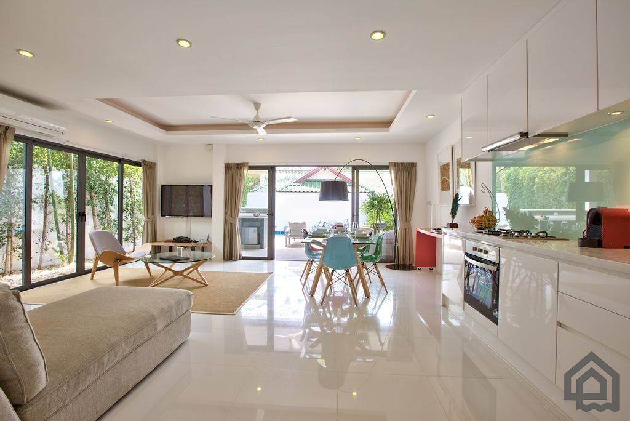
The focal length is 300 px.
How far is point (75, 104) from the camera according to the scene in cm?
420

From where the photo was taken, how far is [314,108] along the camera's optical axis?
4.82 m

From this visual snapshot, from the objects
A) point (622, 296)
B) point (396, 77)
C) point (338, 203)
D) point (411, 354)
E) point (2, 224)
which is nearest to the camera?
point (622, 296)

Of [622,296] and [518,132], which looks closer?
[622,296]

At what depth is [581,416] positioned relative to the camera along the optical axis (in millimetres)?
1583

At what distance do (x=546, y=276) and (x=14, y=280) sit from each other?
19.8 ft

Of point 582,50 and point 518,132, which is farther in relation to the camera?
point 518,132

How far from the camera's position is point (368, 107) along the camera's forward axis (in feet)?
15.6

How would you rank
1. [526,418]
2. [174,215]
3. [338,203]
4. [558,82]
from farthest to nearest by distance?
[338,203]
[174,215]
[558,82]
[526,418]

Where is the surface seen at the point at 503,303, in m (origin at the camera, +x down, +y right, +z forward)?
(0.71, 1.44, 2.32)

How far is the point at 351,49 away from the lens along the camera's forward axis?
260 centimetres

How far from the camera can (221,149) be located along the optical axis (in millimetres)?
6605

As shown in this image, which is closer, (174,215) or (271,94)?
(271,94)

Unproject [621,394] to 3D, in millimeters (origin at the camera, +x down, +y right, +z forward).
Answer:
(804, 1337, 1326)

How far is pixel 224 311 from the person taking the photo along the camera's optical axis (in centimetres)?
338

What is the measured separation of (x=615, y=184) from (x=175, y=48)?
3442 mm

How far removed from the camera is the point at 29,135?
4.23 meters

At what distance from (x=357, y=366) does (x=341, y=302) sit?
154cm

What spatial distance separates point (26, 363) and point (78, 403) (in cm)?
41

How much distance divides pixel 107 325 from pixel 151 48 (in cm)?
223

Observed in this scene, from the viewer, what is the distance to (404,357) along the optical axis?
2365mm

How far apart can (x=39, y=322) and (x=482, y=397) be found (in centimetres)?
271

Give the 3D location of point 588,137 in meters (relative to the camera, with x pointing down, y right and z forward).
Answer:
(-0.52, 1.96, 2.18)
